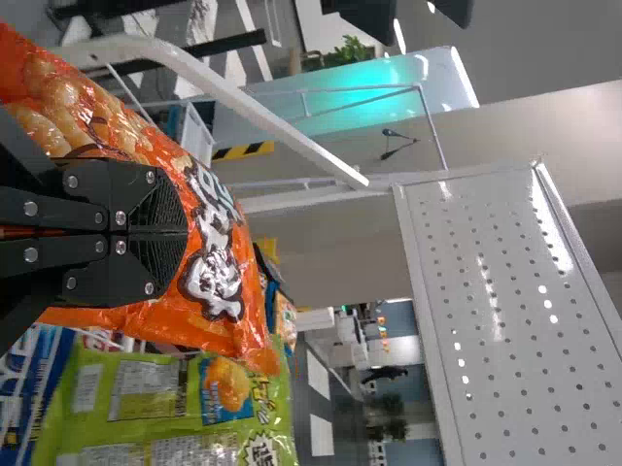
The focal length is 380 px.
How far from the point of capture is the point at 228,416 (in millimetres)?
352

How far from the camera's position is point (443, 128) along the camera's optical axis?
176.1 cm

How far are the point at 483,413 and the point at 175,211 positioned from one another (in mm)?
339

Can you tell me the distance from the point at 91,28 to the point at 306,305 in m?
1.781

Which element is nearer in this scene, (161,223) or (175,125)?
(161,223)

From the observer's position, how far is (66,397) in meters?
0.338

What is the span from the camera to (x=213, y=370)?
370 millimetres

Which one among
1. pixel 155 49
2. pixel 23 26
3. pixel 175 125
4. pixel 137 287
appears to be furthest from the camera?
pixel 175 125

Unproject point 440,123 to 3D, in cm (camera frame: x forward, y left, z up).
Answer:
(177.7, -58.3, 50.0)

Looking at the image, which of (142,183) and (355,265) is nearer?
(142,183)

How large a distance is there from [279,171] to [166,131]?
75.1 cm

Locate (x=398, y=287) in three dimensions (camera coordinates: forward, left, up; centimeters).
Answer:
(204.4, -44.5, -30.5)

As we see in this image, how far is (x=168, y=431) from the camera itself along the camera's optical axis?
331mm

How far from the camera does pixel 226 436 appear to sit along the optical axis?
34.2 centimetres

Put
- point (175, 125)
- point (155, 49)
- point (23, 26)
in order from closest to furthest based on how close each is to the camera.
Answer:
point (155, 49), point (23, 26), point (175, 125)

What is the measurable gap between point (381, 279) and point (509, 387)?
1.609 m

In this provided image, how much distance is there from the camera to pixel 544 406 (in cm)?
34.6

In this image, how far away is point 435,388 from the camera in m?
0.367

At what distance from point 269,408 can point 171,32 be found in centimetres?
307.3

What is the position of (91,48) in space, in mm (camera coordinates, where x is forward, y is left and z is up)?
(313, 184, 151)

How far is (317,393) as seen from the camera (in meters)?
5.735

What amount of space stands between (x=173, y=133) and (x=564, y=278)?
6.872 feet

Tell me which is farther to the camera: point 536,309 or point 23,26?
point 23,26
